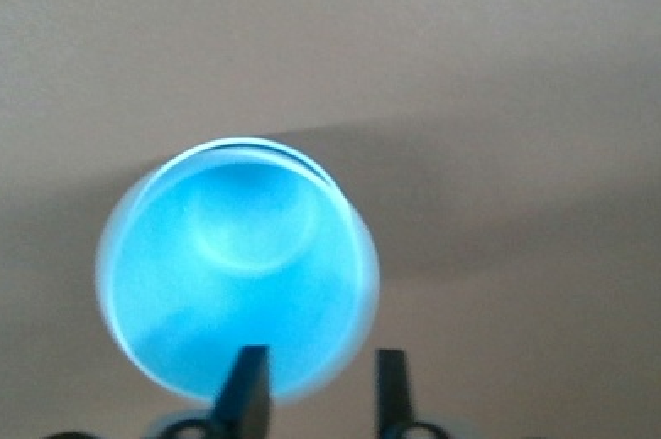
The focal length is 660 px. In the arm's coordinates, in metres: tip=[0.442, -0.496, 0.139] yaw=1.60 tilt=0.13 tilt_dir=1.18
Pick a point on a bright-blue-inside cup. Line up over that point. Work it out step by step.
Bright-blue-inside cup: pixel (239, 247)
Spot straight below the gripper: (313, 342)
Error right in the picture ≈ -0.027 m
Error up in the picture ≈ 0.011 m
Picture right, in the arm's axes = (cos(yaw), sin(yaw)) = (cos(1.60), sin(1.60)) = (-0.029, 1.000)
Picture up, in the arm's axes = (-sin(yaw), cos(yaw)) = (-1.000, -0.029)
Move = error right * picture right + error up * picture up = -0.027 * (-0.029, 1.000) + 0.011 * (-1.000, -0.029) = (-0.010, -0.027) m
Target = tip + move = (0.442, -0.496) + (-0.010, -0.027) = (0.432, -0.523) m
Length of the move = sqrt((-0.010)^2 + (-0.027)^2) = 0.029 m
Lined up before moving (within 0.02 m)? 0.029 >= 0.02, so no
